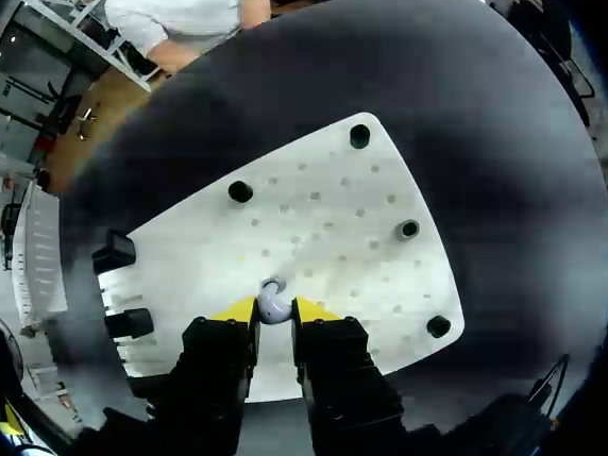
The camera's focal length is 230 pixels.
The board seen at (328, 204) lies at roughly 12.9cm from the camera.
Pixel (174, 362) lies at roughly 13.6cm from the camera.
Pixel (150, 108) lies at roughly 18.6cm from the camera.
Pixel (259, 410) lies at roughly 12.4cm from the camera.
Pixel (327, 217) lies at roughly 12.8cm from the camera.
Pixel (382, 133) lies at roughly 12.8cm from the camera.
